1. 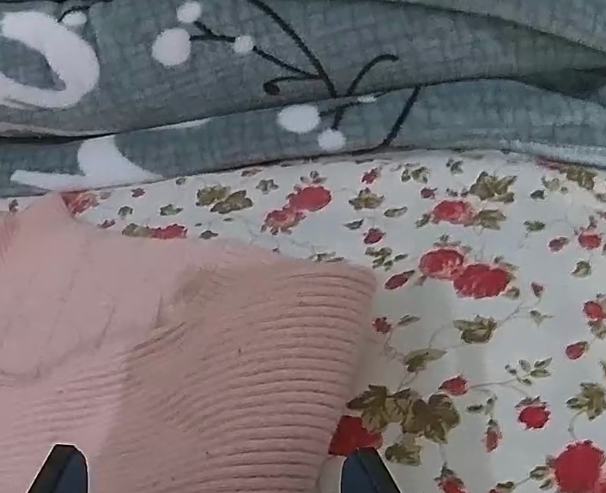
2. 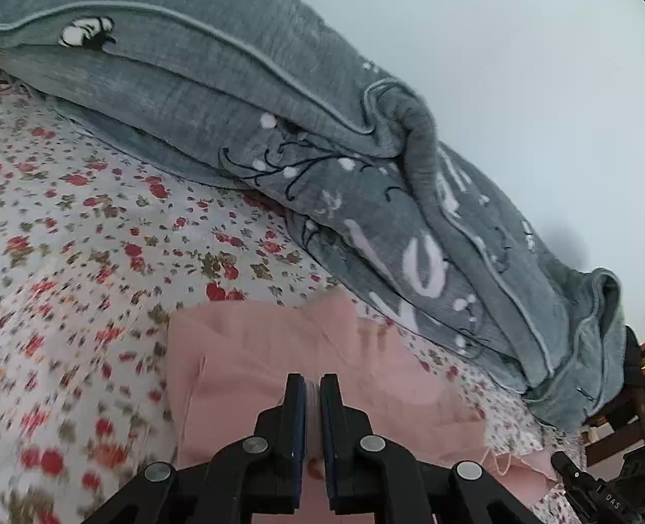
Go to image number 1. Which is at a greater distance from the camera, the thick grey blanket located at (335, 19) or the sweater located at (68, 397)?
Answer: The thick grey blanket.
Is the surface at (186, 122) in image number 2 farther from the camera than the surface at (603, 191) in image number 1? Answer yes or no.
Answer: Yes.
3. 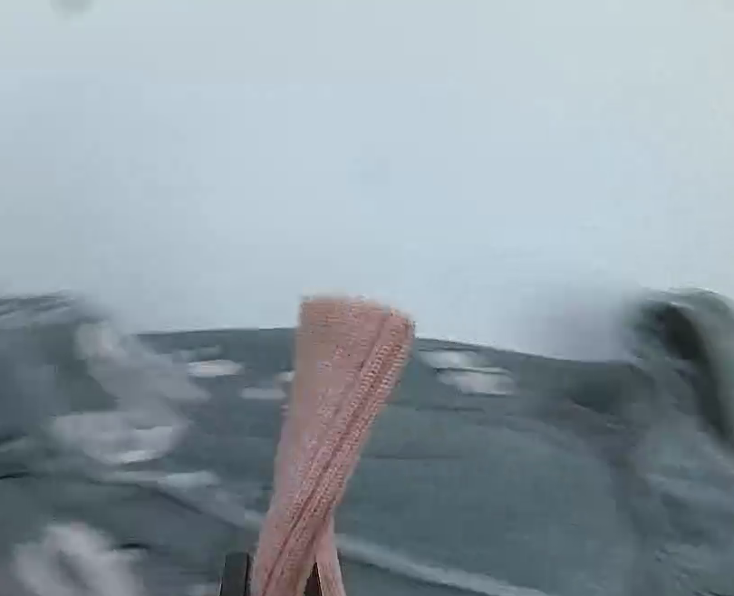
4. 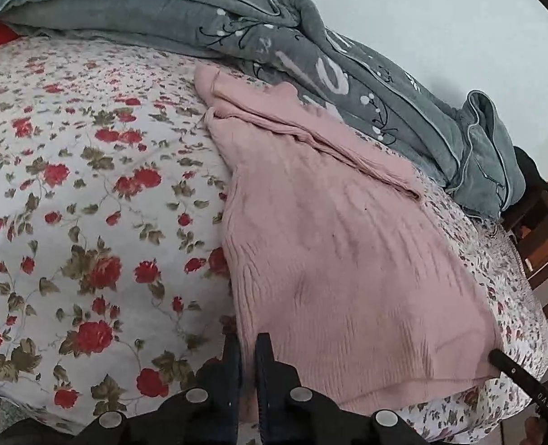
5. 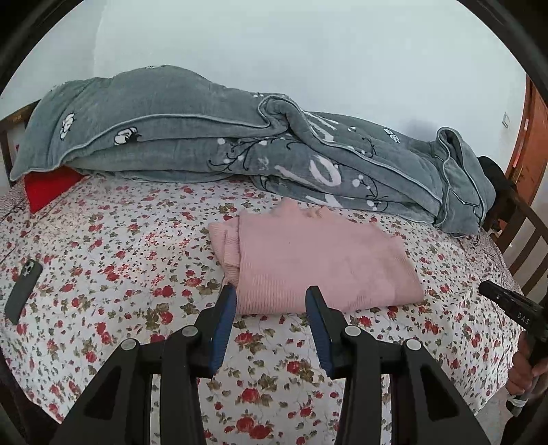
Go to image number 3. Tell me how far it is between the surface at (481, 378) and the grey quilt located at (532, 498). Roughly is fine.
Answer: 8 in.
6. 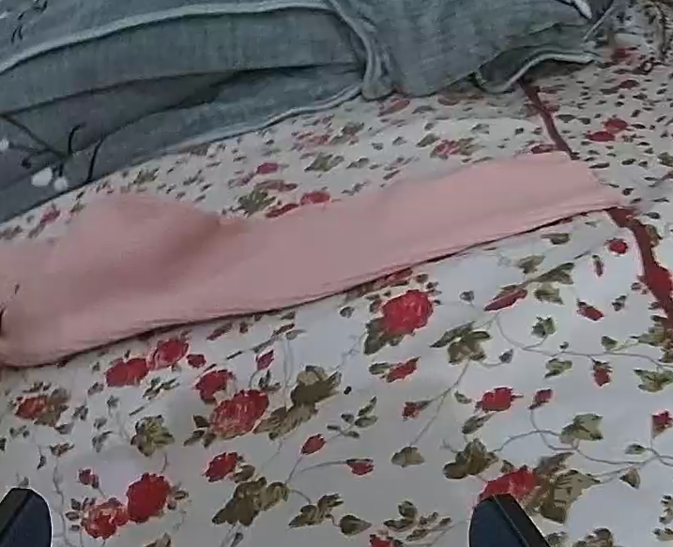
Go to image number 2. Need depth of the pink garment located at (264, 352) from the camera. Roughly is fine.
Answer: 10 in.
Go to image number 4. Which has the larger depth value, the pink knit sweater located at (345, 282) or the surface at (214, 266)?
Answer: The pink knit sweater located at (345, 282).
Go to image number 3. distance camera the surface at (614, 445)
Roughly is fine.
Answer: 19 in.
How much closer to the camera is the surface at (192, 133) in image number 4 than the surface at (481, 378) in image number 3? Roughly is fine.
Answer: 14 in.
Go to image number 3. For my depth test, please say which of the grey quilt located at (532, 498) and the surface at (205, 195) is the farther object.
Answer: The surface at (205, 195).
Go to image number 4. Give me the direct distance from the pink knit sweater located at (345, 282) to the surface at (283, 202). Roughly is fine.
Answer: 3 in.
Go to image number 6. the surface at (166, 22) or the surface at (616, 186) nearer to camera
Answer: The surface at (616, 186).
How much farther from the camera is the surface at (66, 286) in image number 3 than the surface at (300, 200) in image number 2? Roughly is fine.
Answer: 11 in.
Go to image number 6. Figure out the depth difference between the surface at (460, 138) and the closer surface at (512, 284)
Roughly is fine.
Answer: 6 in.
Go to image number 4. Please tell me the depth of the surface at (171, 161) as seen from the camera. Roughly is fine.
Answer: 8 in.
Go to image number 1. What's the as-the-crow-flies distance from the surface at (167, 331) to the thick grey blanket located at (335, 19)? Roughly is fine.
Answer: 7 in.
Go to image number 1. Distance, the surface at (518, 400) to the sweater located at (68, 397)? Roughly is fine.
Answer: 6 in.
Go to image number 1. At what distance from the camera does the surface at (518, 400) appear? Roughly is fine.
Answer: 6 in.
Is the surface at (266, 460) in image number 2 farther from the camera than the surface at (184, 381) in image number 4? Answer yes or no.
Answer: No.
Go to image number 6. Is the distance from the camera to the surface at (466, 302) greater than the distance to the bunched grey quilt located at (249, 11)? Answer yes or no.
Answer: No.
